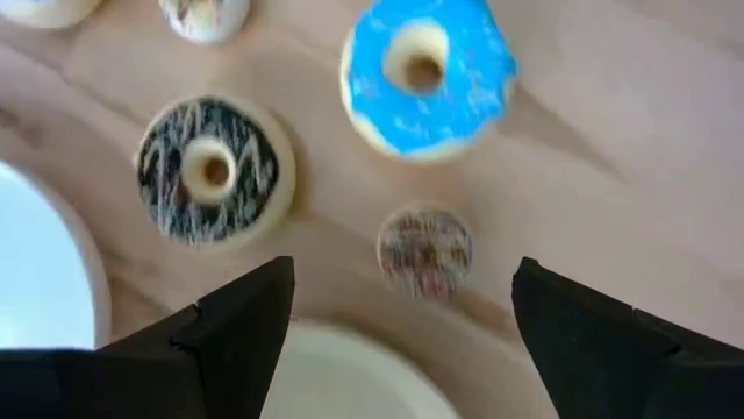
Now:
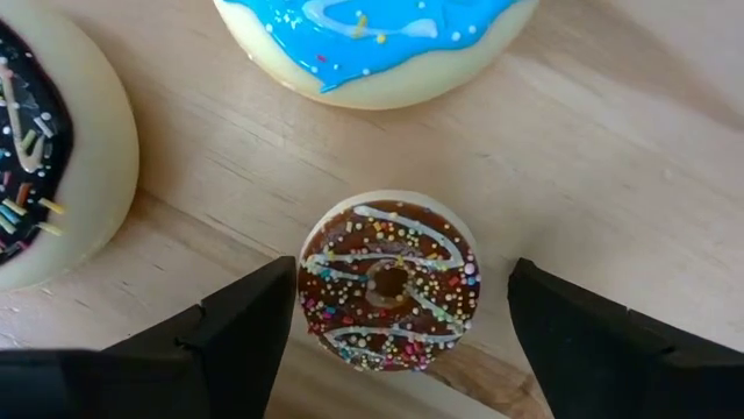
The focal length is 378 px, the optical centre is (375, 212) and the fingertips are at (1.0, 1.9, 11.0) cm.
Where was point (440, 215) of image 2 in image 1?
[451, 214]
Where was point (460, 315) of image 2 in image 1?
[463, 270]
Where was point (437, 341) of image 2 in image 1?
[451, 283]
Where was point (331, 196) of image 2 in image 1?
[397, 205]
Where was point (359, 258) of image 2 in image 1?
[411, 234]
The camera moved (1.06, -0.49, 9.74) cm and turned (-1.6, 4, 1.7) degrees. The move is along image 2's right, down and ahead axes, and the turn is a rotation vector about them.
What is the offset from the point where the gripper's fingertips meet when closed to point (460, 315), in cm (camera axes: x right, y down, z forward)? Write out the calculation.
Match in image 1: (463, 270)
Lens distortion: small
Without the rotation = (463, 270) rotated by (1.6, -4, -1.7) degrees = (437, 256)
Disparity in y = 256 − 315 = -59 px
Pixels from centre = 256 − 212 = 44 px
Depth = (focal length × move down − pixels from centre × move ahead) ÷ disparity = (378 × (-0.49) − 44 × 9.74) ÷ (-59) = (-185.22 − 428.56) ÷ (-59) = -613.78 ÷ (-59) = 10.4 cm
Right of the camera = (x − centre x) × depth ÷ focal length = (460 − 375) × 10.4 ÷ 378 = 2.3 cm
Down from the camera = (y − centre y) × depth ÷ focal length = (315 − 212) × 10.4 ÷ 378 = 2.8 cm
Offset = (right, down, depth) − fingertips = (2.3, 2.8, 10.4) − (1.0, 1.9, 11.0) = (1.3, 0.9, -0.6) cm
Is that point where the fingertips would close? yes
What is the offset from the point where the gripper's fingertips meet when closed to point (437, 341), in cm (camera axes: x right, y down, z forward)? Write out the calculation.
Match in image 1: (451, 283)
Lens distortion: small
Without the rotation = (451, 283) rotated by (1.6, -4, -1.7) degrees = (425, 270)
Disparity in y = 270 − 341 = -71 px
Pixels from centre = 270 − 212 = 58 px
Depth = (focal length × move down − pixels from centre × move ahead) ÷ disparity = (378 × (-0.49) − 58 × 9.74) ÷ (-71) = (-185.22 − 564.92) ÷ (-71) = -750.14 ÷ (-71) = 10.6 cm
Right of the camera = (x − centre x) × depth ÷ focal length = (437 − 375) × 10.6 ÷ 378 = 1.7 cm
Down from the camera = (y − centre y) × depth ÷ focal length = (341 − 212) × 10.6 ÷ 378 = 3.6 cm
Offset = (right, down, depth) − fingertips = (1.7, 3.6, 10.6) − (1.0, 1.9, 11.0) = (0.7, 1.7, -0.4) cm
Is that point where the fingertips would close? maybe
